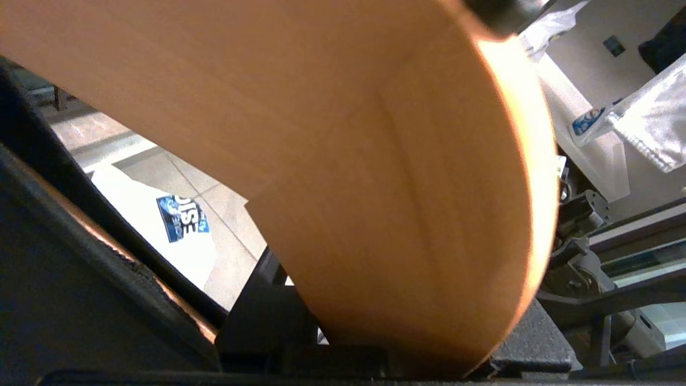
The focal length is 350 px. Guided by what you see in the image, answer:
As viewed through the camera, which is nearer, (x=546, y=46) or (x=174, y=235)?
(x=174, y=235)

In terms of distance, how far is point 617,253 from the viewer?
116.7 centimetres

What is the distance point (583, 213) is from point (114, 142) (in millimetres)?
1252

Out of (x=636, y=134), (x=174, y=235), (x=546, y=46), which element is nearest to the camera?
(x=636, y=134)

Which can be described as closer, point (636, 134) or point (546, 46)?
point (636, 134)

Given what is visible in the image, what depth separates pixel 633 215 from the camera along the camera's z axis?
3.817ft

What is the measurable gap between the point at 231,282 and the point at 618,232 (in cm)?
137.0

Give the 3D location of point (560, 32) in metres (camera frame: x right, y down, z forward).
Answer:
(0.830, -0.630, 1.351)

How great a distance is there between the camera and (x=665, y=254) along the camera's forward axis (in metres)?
1.09

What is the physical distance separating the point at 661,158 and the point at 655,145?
2.8 centimetres

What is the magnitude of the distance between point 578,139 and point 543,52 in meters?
0.44

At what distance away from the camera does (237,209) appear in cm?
151.2

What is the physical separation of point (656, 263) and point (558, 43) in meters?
0.97

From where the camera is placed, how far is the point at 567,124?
138.1 cm

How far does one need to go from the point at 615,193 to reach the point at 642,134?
2.557 feet

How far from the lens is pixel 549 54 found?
1545 millimetres

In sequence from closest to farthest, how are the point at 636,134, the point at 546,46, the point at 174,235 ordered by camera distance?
the point at 636,134 < the point at 174,235 < the point at 546,46

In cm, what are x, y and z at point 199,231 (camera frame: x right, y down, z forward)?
(-41.3, 10.1, 99.4)

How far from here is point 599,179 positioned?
4.234 ft

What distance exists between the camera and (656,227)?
1.09m

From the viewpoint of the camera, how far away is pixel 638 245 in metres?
1.13

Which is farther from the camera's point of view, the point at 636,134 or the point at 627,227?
the point at 627,227

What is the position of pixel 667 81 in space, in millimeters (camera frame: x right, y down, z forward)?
(545, -193, 594)
